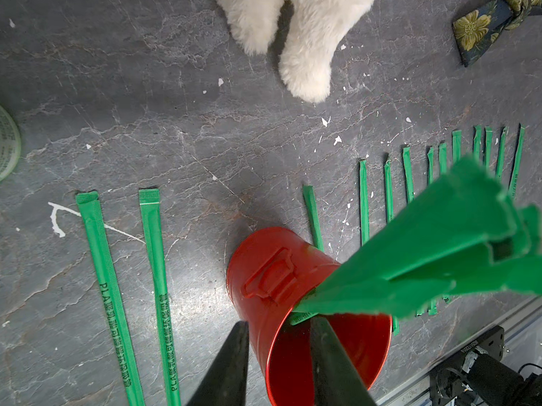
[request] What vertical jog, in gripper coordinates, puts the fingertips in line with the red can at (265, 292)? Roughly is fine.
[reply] Down 3 centimetres
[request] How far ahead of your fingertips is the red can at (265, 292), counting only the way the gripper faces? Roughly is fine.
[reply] 5 centimetres
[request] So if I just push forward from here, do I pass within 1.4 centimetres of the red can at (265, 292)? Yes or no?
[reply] No
